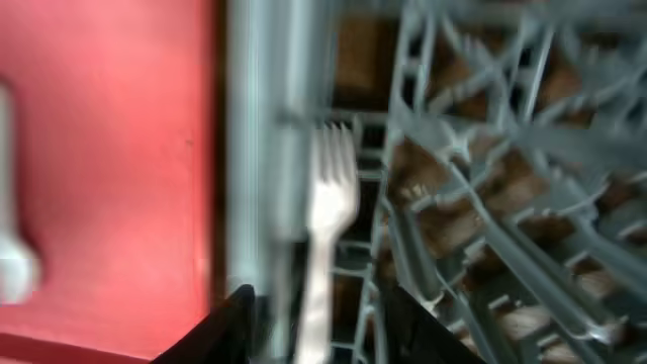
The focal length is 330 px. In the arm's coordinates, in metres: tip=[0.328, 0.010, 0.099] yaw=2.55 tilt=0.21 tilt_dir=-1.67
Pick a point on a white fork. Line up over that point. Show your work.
White fork: at (329, 218)
Spot straight below the gripper: (333, 228)
Offset right in the image ≈ -0.002 m
Offset up in the image ≈ 0.005 m
Image right, in the arm's axes = (cos(yaw), sin(yaw)) = (cos(2.55), sin(2.55)) = (-0.830, 0.558)
Image up, in the arm's axes = (-sin(yaw), cos(yaw)) = (-0.558, -0.830)
Move = offset right × image right + offset up × image up = -0.002 × (-0.830, 0.558) + 0.005 × (-0.558, -0.830) = (-0.001, -0.005) m
Goal = tip + move = (0.328, 0.010) + (-0.001, -0.005) = (0.327, 0.005) m
Distance to move = √((-0.001)² + (-0.005)²) = 0.005 m
Lined up before the move (within 0.02 m)? 0.005 < 0.02, so yes
